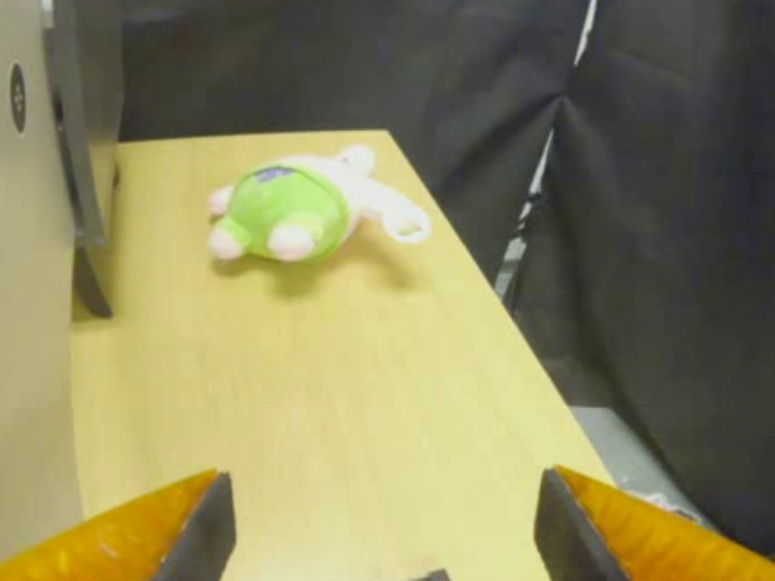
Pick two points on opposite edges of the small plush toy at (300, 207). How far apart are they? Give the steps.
Real span ~ 19.2 cm
Opposite edges: (216, 221), (397, 192)
Span in pixels = sqrt((397 - 216)**2 + (221 - 192)**2) = 183 px
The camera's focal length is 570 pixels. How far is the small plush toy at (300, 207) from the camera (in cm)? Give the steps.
Distance = focal length * real span / span in pixels = 570 * 19.2 / 183 = 59.8 cm
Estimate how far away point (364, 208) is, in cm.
56.5
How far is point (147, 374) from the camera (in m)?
0.50
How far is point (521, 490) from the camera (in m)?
0.44
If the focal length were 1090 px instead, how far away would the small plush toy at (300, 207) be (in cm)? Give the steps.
Distance = focal length * real span / span in pixels = 1090 * 19.2 / 183 = 114.4 cm
